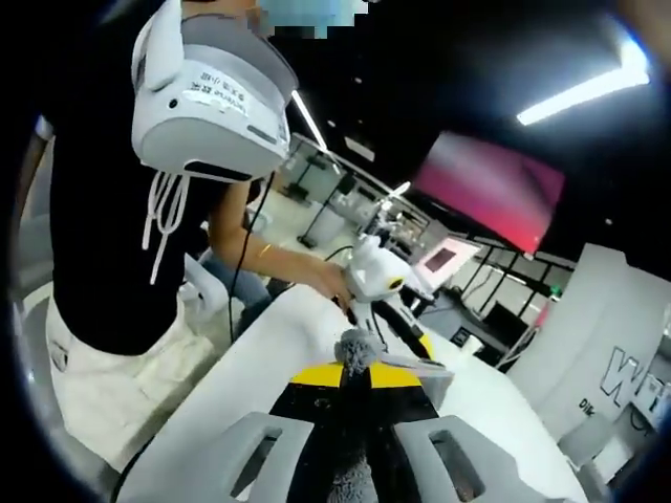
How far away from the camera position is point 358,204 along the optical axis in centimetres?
590.9

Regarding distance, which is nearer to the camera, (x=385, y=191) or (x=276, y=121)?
(x=276, y=121)

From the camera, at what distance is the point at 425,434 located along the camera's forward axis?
5.0 centimetres

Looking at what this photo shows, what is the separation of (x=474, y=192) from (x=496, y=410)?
2.522 ft

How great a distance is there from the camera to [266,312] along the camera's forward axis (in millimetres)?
359

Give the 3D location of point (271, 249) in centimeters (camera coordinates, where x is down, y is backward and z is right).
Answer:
(-1.8, -38.8, -13.9)

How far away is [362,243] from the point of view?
30.0 centimetres

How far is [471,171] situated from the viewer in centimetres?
73.2

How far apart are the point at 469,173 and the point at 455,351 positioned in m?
0.720

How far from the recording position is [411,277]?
2.638ft

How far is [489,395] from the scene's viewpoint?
0.535 meters

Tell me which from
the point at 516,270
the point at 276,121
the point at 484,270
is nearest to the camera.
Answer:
the point at 276,121

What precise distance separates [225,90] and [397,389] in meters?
0.234

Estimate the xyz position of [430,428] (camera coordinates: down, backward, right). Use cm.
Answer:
(5.4, -5.2, 2.6)

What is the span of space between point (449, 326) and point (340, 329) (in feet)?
6.886

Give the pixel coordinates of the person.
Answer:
(115, 252)

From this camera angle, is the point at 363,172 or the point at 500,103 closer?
the point at 500,103

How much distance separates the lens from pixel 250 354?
25.1cm
